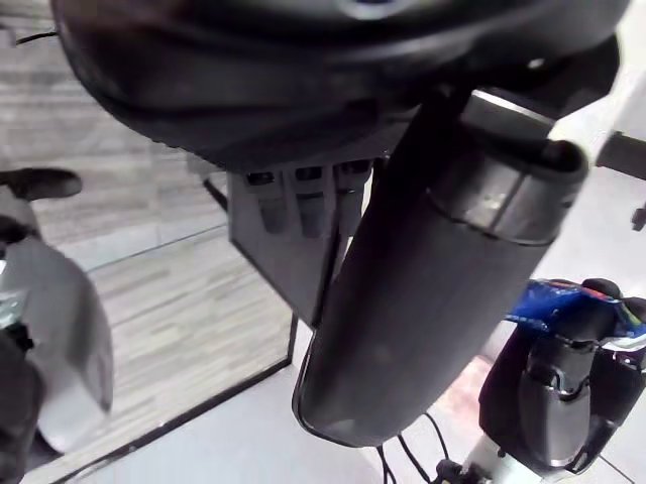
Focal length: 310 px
Does pixel x=163, y=146 appear closer to the camera than pixel x=162, y=274 in this picture? True or false?

true

Looking from the camera, how much further away is pixel x=381, y=433 than pixel x=227, y=144? Answer in inches.

1.1

Let me check the distance from pixel x=222, y=212 to pixel x=162, y=274. Answer in inches.

11.0

pixel x=222, y=212 or pixel x=418, y=402 nearer to camera

pixel x=418, y=402

Is the camera more than 6 inches away from pixel x=73, y=345? True or false?

true

Any idea how far pixel x=227, y=144 is from pixel x=73, y=345? Answer in inches.

12.3

